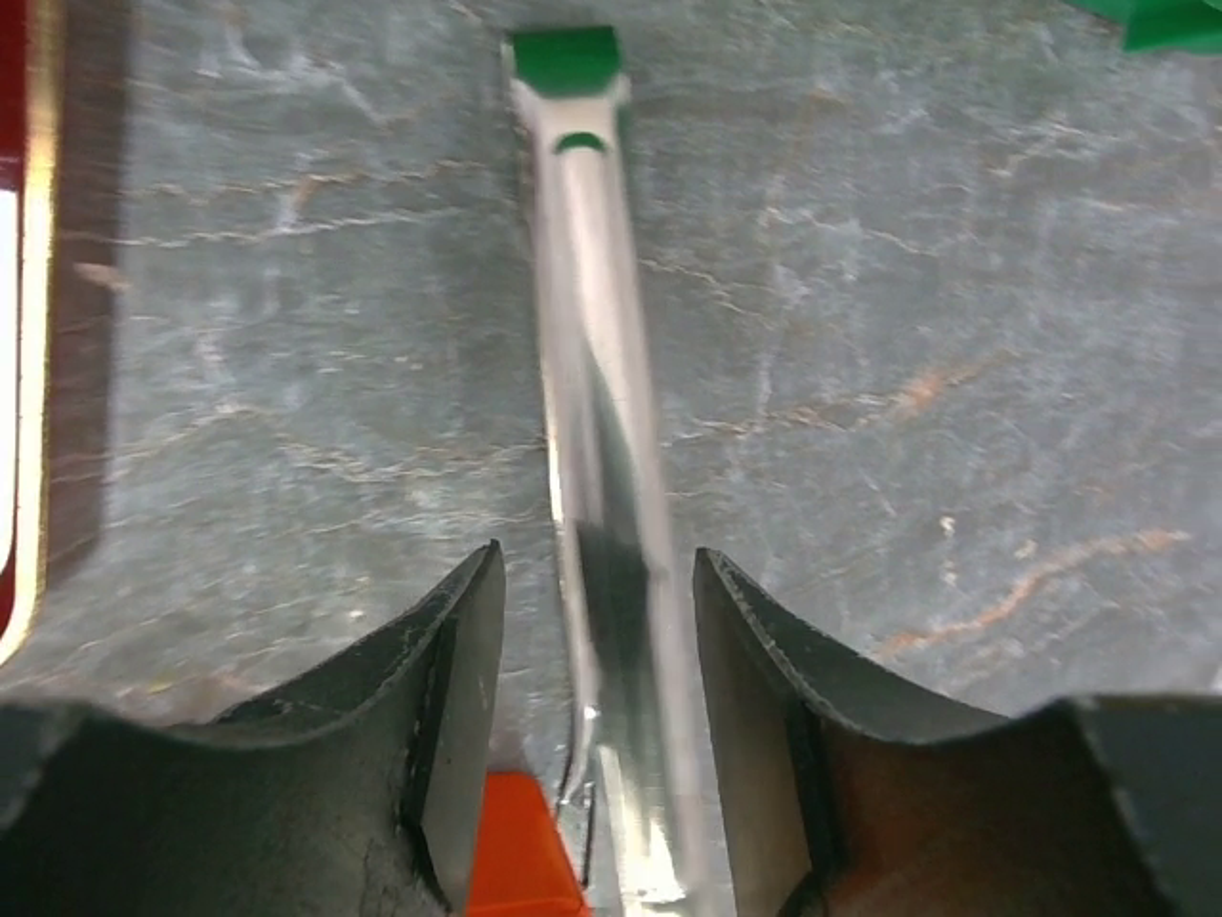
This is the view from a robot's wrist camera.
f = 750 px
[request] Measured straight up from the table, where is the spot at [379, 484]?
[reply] roughly 0.000 m
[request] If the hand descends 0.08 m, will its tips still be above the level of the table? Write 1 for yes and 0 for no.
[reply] 0
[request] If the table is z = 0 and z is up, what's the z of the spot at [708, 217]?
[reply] roughly 0.000 m
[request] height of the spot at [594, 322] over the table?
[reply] roughly 0.027 m
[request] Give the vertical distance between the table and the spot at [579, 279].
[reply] roughly 0.024 m
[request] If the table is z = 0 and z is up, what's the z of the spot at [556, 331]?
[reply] roughly 0.020 m
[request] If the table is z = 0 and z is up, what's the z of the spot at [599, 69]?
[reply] roughly 0.015 m
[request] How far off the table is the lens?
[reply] roughly 0.188 m
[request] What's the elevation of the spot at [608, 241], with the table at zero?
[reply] roughly 0.023 m
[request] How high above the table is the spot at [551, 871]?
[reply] roughly 0.041 m
